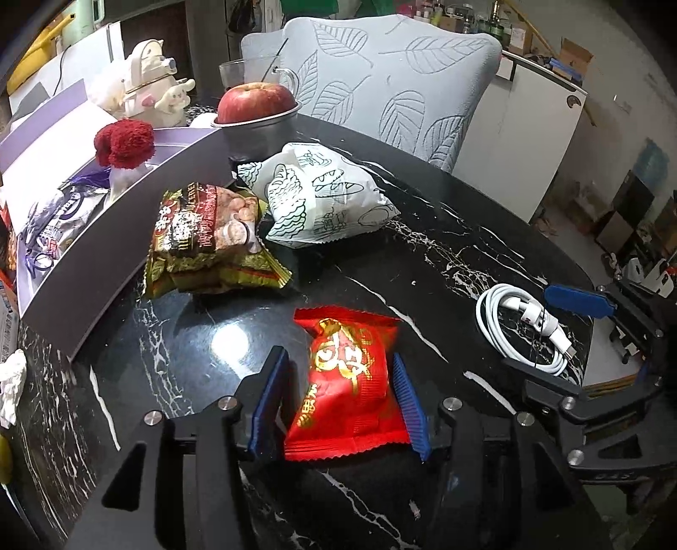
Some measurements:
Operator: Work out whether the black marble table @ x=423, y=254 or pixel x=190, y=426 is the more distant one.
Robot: The black marble table @ x=423, y=254
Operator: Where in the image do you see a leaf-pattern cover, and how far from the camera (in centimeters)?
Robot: x=402, y=85, 31 centimetres
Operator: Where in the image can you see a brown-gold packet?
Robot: x=212, y=237
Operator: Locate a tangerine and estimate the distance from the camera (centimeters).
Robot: I can't tell, because I don't see any tangerine.
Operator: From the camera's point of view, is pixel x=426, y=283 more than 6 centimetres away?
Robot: Yes
